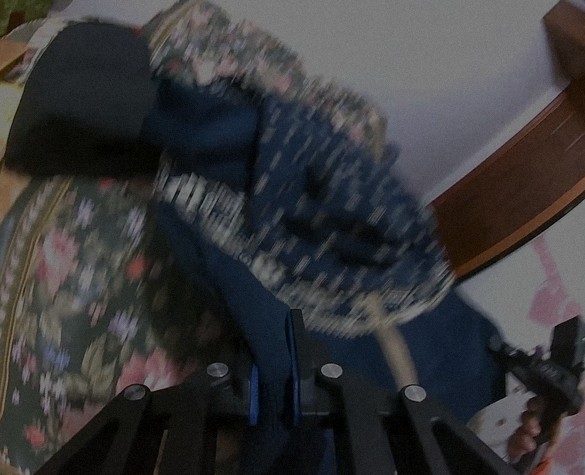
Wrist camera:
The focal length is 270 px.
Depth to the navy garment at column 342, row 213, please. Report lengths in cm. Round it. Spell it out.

twenty-six centimetres

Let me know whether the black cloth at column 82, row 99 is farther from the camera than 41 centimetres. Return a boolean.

false

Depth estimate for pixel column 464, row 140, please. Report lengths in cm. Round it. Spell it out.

one hundred seventy-five centimetres

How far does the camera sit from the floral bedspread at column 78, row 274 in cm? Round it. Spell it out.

nineteen centimetres

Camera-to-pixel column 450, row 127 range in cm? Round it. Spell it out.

one hundred sixty-five centimetres

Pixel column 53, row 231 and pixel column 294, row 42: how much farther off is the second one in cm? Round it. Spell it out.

ninety-seven centimetres

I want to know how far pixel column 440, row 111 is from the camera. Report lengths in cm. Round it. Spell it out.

one hundred fifty-four centimetres

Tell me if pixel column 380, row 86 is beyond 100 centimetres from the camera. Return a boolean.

true

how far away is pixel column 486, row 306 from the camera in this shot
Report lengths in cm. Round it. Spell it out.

one hundred five centimetres

